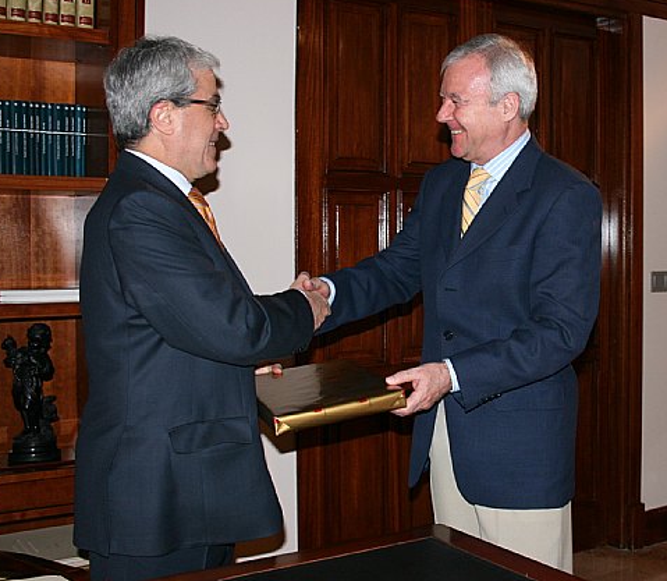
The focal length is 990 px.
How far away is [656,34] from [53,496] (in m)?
3.50

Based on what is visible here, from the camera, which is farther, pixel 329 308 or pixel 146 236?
pixel 329 308

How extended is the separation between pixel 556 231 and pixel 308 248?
1489 millimetres

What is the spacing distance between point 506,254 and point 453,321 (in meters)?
0.22

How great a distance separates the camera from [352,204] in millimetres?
3933

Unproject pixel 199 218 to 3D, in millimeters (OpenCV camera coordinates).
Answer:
(-280, -152, 2080)

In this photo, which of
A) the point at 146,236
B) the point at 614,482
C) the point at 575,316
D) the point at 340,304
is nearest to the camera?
the point at 146,236

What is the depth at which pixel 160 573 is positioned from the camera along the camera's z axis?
206 centimetres

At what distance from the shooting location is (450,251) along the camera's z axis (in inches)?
101

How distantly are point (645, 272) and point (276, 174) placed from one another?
2.06 m

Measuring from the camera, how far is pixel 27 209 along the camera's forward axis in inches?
127

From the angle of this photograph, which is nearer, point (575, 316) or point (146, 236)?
point (146, 236)

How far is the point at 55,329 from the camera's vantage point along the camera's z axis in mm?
3307

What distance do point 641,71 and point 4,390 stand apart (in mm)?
3188

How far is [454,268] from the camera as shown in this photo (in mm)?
2469

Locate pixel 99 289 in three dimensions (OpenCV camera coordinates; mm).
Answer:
(-480, -3, 2049)

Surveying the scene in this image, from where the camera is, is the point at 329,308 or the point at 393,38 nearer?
the point at 329,308

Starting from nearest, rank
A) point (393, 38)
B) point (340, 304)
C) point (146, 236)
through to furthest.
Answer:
point (146, 236) → point (340, 304) → point (393, 38)

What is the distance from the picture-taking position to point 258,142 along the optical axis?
3576mm

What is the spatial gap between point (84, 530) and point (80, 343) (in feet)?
4.20

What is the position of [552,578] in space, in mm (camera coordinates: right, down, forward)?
(338, 446, 1542)

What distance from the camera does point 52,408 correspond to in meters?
3.09

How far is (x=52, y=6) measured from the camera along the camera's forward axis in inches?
116
